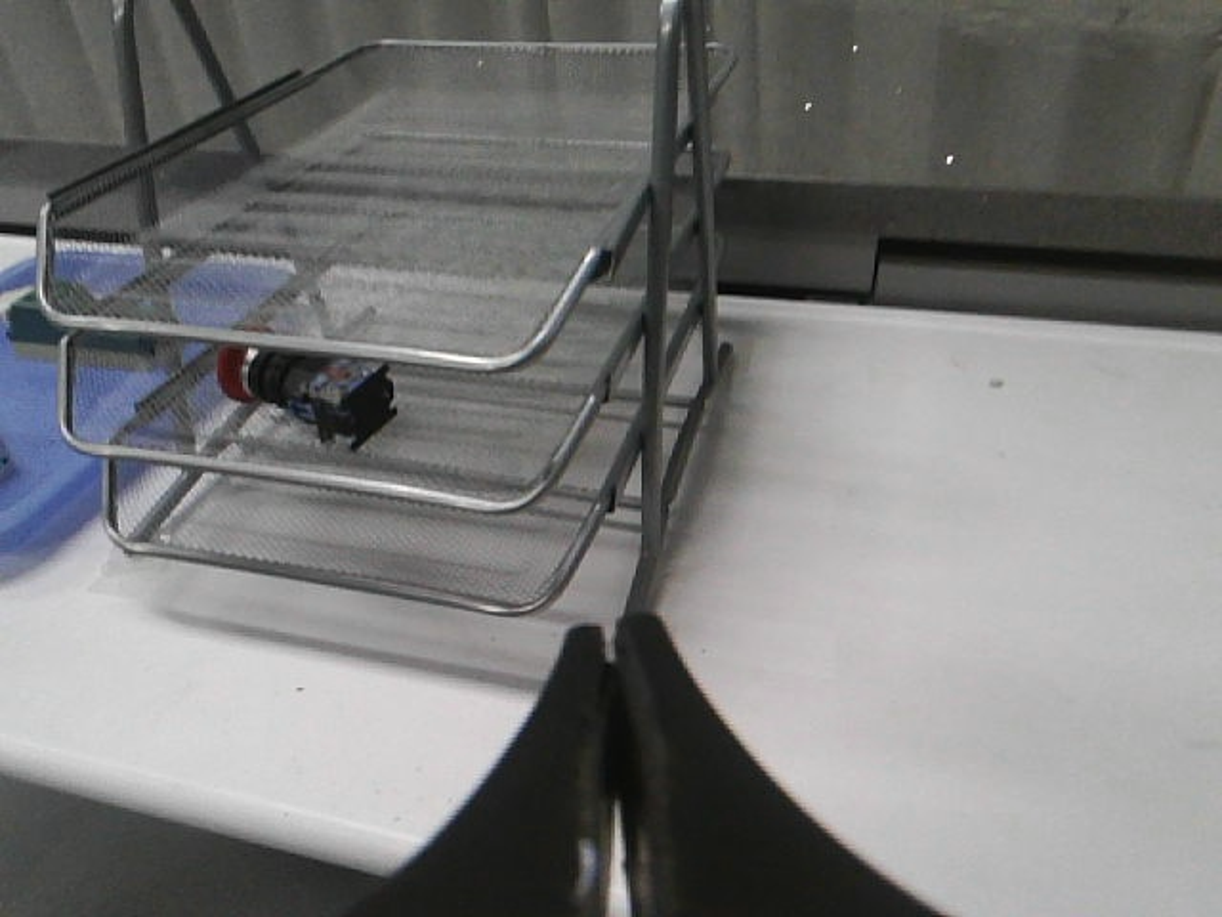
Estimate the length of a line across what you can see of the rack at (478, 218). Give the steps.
Real size ≈ 34.7 cm
Edge pixels: (44, 306), (715, 306)
Size in the image = 715 − 44 = 671 px
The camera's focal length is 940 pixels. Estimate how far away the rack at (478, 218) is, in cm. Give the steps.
Depth = focal length × real size / size in the image = 940 × 34.7 / 671 = 48.6 cm
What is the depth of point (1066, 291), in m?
0.662
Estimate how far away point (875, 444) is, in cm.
56.4
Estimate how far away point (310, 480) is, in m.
0.394
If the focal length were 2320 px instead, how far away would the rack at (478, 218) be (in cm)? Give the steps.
Depth = focal length × real size / size in the image = 2320 × 34.7 / 671 = 120.0 cm
